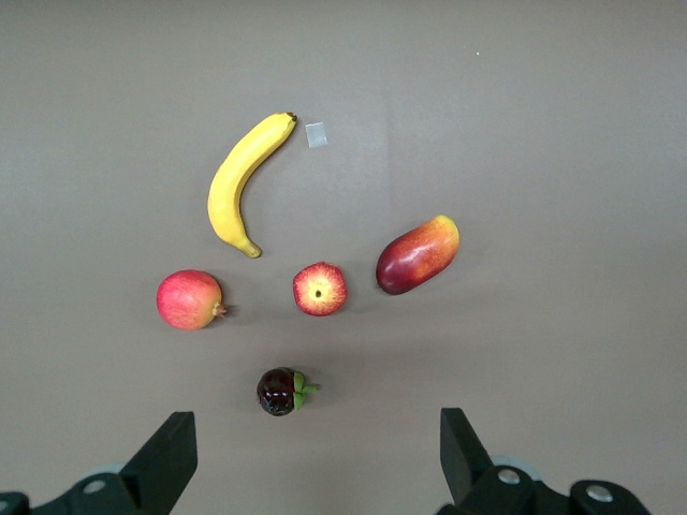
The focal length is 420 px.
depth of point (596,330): 56 centimeters.
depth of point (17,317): 58 centimeters.
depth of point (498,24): 52 centimeters.
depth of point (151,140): 54 centimeters.
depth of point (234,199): 52 centimeters.
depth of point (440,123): 53 centimeters.
